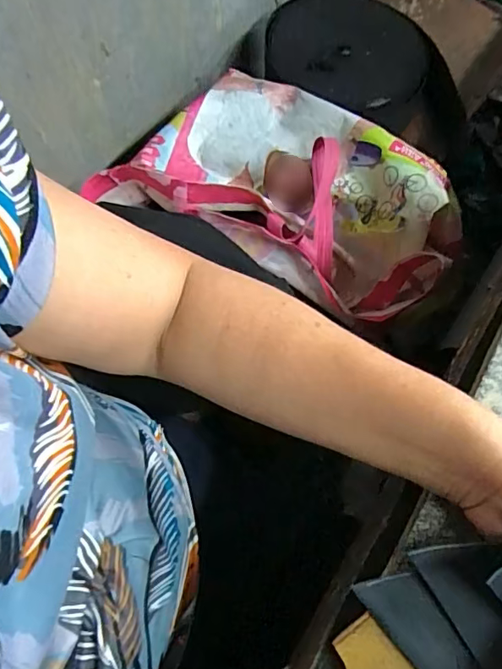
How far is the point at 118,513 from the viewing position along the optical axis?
0.344 m

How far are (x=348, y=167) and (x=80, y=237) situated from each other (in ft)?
1.329

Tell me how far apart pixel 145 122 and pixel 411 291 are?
417mm

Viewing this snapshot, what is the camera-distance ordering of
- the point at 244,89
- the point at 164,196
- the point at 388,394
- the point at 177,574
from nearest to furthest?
the point at 388,394 < the point at 177,574 < the point at 164,196 < the point at 244,89

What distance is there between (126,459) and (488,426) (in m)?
0.267

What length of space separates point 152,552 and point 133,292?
0.190m

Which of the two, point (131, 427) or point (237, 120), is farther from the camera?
point (237, 120)

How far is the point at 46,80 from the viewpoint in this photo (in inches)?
21.84

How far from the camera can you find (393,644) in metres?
0.233

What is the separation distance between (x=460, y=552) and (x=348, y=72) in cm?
64.8

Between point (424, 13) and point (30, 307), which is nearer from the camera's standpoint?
point (30, 307)

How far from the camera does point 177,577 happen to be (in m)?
0.362

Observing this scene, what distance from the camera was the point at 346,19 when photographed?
74.1 centimetres

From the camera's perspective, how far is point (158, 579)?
0.348 metres

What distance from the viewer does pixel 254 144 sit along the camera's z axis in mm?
610

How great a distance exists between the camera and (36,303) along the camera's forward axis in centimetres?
23.6

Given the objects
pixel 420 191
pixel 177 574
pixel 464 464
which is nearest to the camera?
pixel 464 464

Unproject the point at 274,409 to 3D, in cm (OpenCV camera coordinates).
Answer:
(1.6, 4.6, 29.1)

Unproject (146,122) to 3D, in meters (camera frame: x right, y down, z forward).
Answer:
(-0.131, -0.275, 0.690)

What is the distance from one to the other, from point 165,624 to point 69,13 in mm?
566

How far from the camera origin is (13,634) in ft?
0.803

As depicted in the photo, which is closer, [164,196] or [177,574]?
[177,574]

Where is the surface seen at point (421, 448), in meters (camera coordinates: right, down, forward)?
(0.089, 0.060, 0.242)
